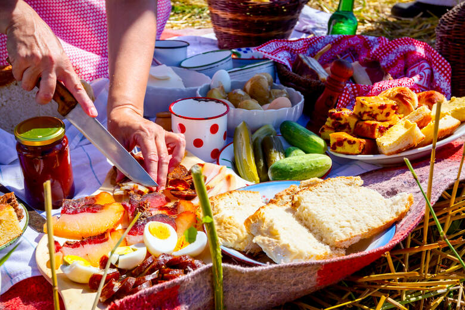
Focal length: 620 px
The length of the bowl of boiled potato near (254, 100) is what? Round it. 0.19 m
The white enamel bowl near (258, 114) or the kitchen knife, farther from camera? the white enamel bowl
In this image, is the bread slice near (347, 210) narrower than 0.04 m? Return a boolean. false
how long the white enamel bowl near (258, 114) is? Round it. 0.19 m
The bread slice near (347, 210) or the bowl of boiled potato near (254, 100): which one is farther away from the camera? the bowl of boiled potato
